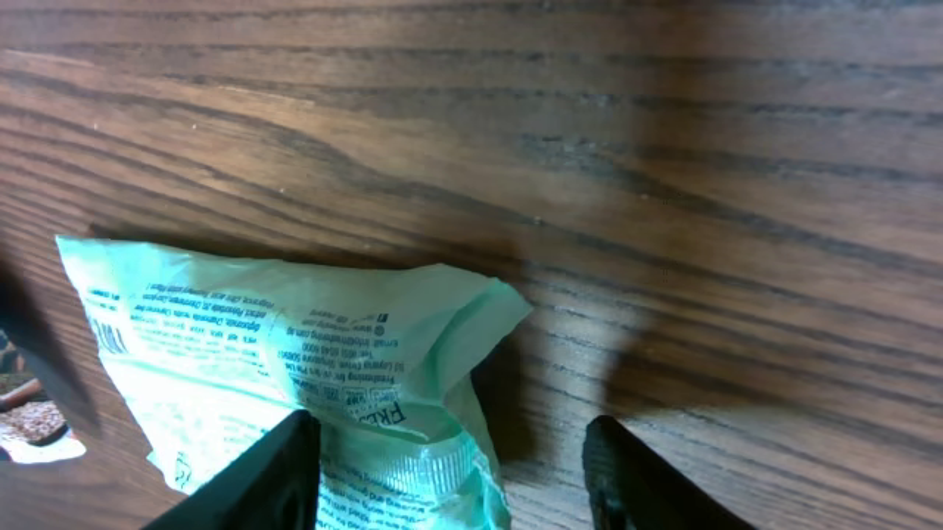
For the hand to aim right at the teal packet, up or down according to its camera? The answer is up.
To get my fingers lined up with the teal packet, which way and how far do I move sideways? Something like 0.042 m to the left.
